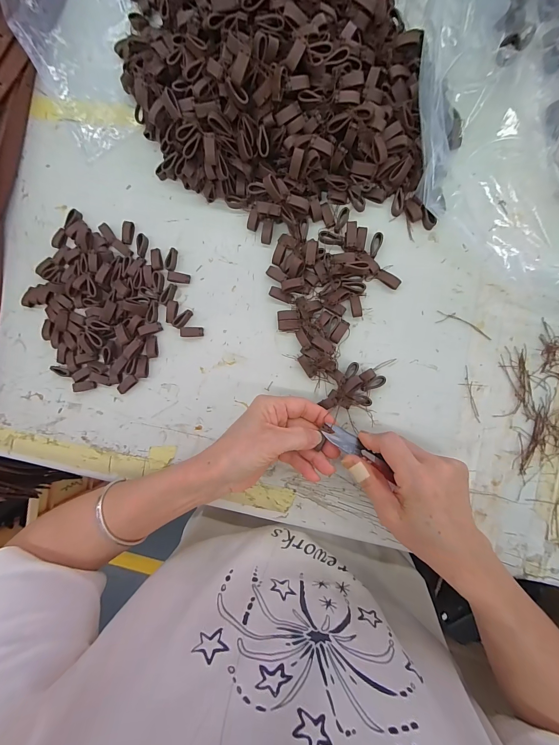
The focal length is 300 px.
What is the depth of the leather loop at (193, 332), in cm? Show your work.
Endpoints: (179, 332), (204, 332)
Physical size ≈ 2.6 cm
Apparent size = 204 − 179 = 25 px
Distance from the camera = focal length × physical size ÷ apparent size = 300 × 2.6 ÷ 25 = 31.2 cm
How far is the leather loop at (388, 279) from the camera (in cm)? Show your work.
Endpoints: (377, 271), (399, 286)
Physical size ≈ 2.5 cm
Apparent size = √((399 − 377)² + (286 − 271)²) = 27 px
Distance from the camera = focal length × physical size ÷ apparent size = 300 × 2.5 ÷ 27 = 27.8 cm
